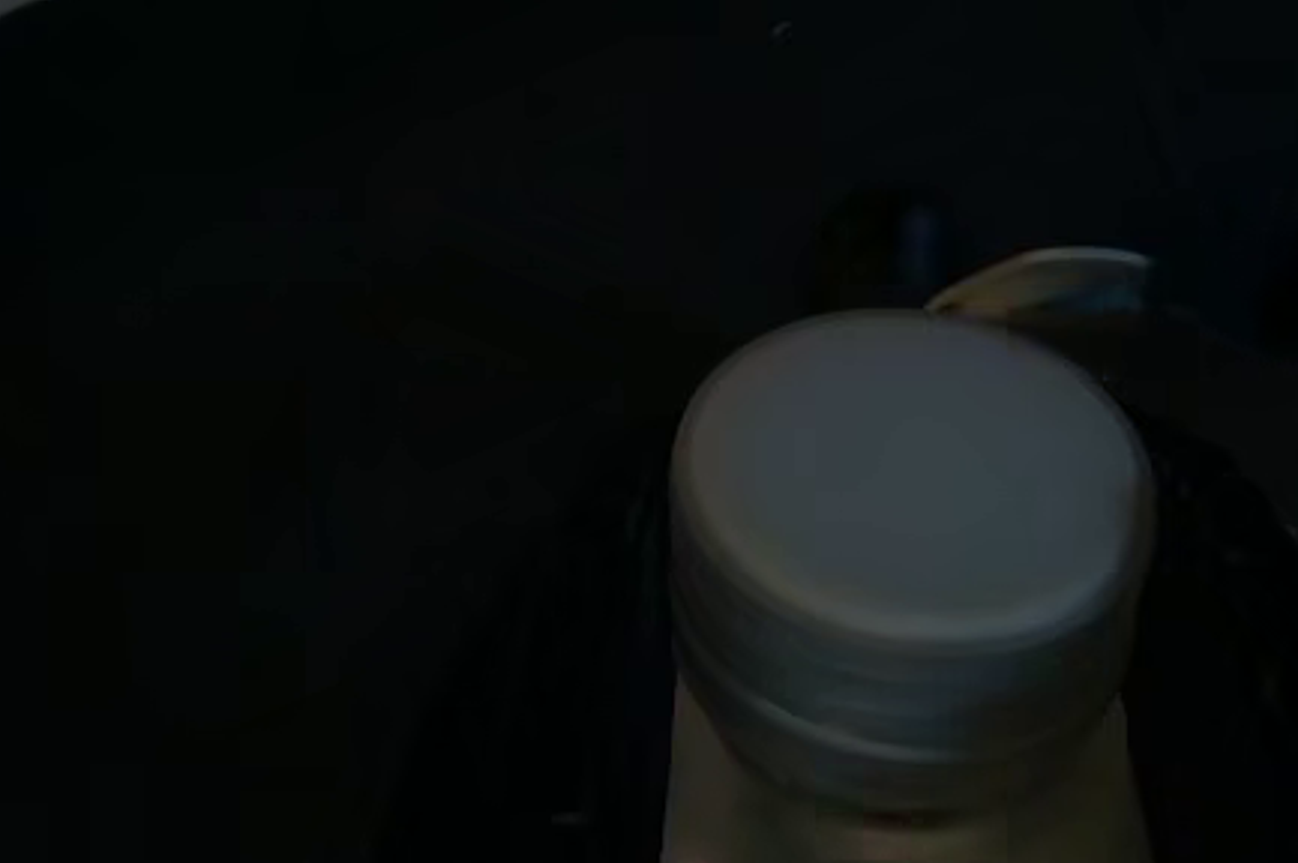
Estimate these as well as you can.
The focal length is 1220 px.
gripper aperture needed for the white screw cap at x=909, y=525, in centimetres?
Approximately 3.1 cm.
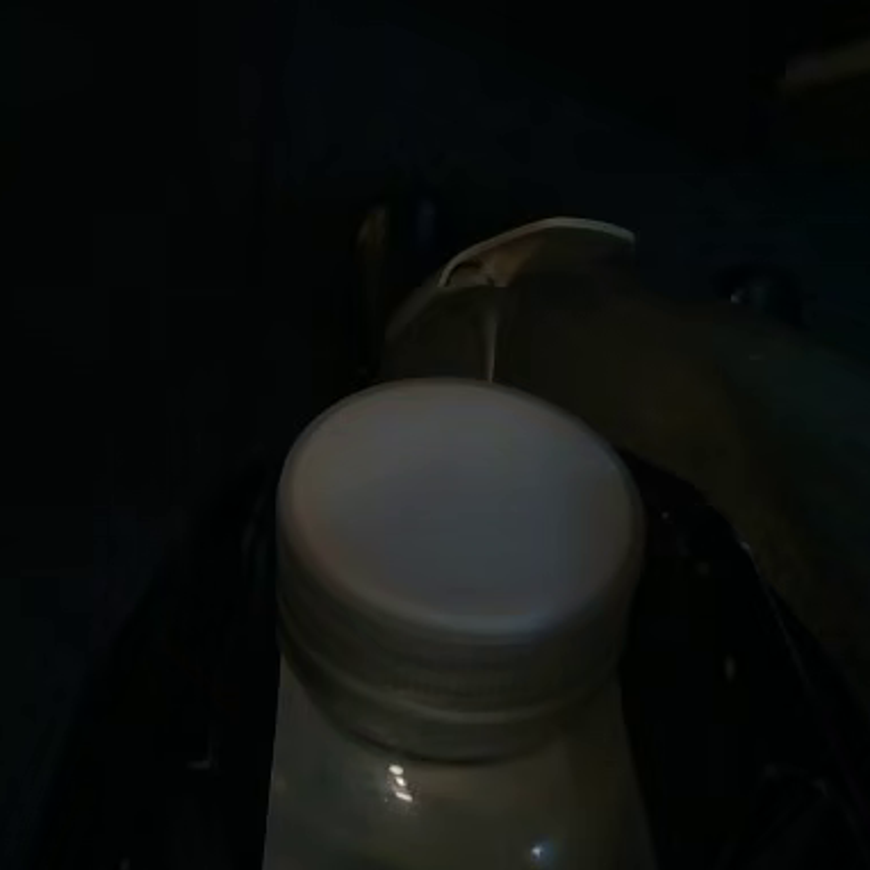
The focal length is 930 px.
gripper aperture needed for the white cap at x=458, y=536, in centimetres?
Approximately 3.2 cm.
